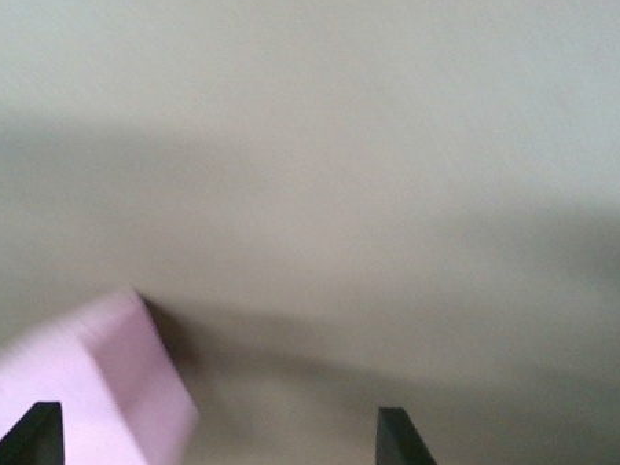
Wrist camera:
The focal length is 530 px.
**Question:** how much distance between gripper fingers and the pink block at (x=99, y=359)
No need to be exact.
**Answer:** 2 in

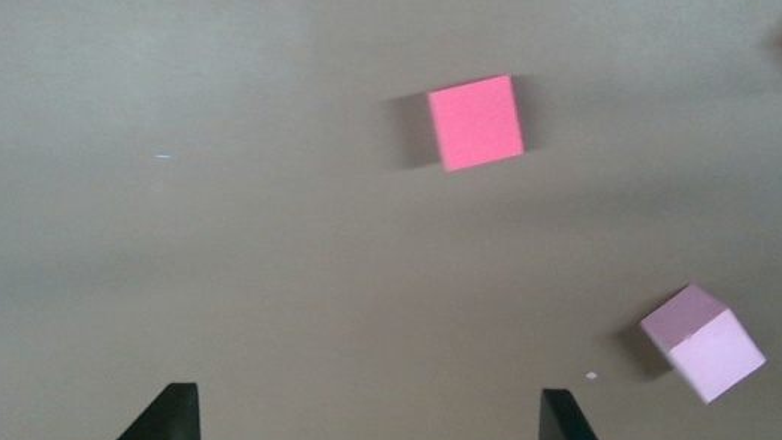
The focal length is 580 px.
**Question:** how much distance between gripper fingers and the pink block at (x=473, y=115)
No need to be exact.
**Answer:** 12 in

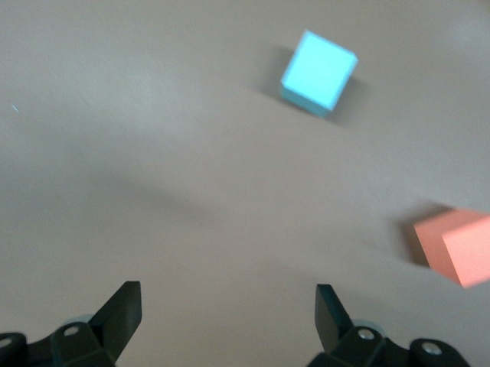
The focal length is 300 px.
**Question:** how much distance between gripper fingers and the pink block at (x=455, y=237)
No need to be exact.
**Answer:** 10 in

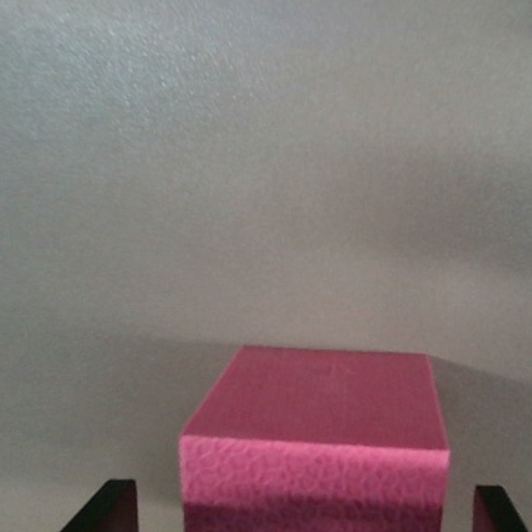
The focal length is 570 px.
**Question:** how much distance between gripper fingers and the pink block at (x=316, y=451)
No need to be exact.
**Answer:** 2 in

